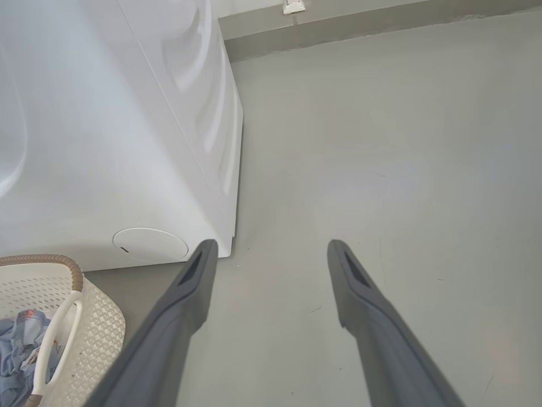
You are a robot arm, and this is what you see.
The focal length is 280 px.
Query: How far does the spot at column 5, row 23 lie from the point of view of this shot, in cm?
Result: Estimated at 16.7 centimetres.
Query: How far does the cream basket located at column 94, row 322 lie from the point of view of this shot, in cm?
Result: Estimated at 32.7 centimetres.
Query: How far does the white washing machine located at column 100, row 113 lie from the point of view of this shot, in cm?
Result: Estimated at 22.2 centimetres.
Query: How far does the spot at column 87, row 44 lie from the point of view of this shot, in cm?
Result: Estimated at 18.0 centimetres.
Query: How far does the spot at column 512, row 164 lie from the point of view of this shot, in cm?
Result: Estimated at 46.1 centimetres.
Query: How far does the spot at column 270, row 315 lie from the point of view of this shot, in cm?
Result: Estimated at 38.1 centimetres.
